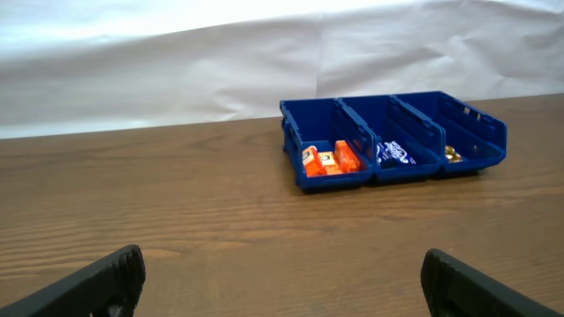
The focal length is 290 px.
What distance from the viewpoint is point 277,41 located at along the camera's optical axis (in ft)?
1.789

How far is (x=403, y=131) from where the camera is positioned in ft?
1.528

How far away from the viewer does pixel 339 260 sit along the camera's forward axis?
304mm

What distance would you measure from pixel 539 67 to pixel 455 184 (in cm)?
52.7

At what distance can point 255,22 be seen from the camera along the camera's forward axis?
521 millimetres

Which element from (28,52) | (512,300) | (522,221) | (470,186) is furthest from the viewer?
(28,52)

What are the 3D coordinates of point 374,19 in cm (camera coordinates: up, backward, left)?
(26.9, -55.9, -17.8)

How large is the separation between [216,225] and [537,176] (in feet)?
1.563

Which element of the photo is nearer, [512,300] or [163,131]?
[512,300]

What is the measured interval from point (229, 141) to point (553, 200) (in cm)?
49.2

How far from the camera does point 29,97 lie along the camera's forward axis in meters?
0.518

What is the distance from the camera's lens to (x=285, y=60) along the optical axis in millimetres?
567

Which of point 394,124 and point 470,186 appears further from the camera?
point 394,124

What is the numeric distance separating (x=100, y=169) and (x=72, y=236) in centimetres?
15.3

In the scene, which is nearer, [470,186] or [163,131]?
[470,186]

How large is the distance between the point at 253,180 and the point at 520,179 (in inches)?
15.59

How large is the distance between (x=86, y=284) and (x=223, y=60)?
1.715ft

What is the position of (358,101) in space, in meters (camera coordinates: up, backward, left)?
(0.099, -0.504, -0.132)

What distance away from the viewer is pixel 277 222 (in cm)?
35.4

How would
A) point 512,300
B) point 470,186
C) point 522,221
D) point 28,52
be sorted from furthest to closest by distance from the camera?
point 28,52, point 470,186, point 522,221, point 512,300

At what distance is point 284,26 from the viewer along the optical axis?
53.3 centimetres

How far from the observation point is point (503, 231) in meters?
0.339

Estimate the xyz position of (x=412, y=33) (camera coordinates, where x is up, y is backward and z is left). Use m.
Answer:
(0.255, -0.588, -0.265)
